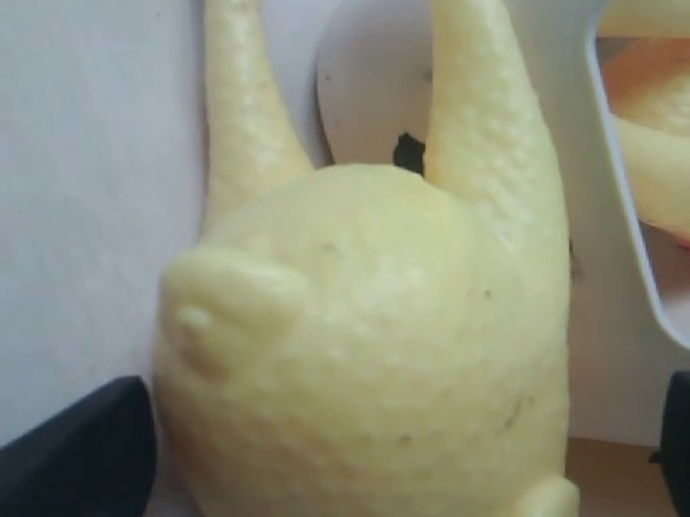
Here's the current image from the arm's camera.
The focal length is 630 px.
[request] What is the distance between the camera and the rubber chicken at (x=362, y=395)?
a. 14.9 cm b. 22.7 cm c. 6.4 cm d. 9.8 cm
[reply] d. 9.8 cm
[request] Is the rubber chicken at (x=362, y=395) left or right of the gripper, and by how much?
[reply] Left by 0.7 cm
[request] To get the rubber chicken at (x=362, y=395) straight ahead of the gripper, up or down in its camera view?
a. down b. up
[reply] b. up
